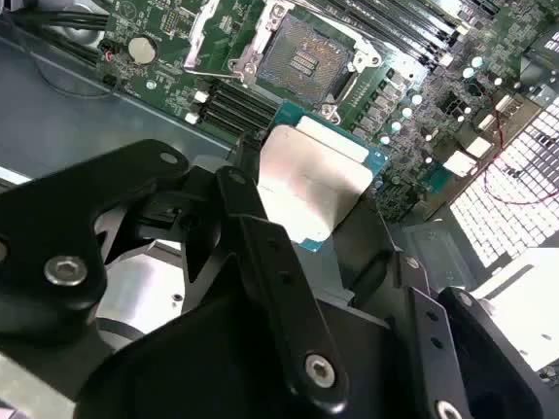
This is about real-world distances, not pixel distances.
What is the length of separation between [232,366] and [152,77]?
0.954 ft

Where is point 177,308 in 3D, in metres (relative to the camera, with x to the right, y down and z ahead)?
(-0.112, 0.109, 0.420)

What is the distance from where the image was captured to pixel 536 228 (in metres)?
0.25

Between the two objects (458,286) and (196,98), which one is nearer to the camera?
(458,286)

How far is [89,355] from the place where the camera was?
6.3 centimetres

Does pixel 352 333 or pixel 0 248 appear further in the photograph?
pixel 352 333

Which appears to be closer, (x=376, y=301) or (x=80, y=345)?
(x=80, y=345)

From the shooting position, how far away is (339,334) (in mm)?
81

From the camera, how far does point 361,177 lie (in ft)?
0.50

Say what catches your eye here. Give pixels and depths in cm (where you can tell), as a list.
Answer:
- chip [320, 184]: 14.9 cm
- cover [220, 19]
- socket [299, 64]: 29.6 cm

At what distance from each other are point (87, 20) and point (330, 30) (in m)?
0.19

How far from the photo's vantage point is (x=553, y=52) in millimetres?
262

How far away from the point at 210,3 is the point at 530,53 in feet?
0.77

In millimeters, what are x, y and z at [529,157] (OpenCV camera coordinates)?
(180, -37, 276)

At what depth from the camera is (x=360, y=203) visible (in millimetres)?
152

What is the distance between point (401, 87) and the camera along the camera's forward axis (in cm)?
30.5

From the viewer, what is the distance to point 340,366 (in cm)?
6.6

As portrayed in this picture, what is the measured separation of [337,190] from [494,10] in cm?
22.0
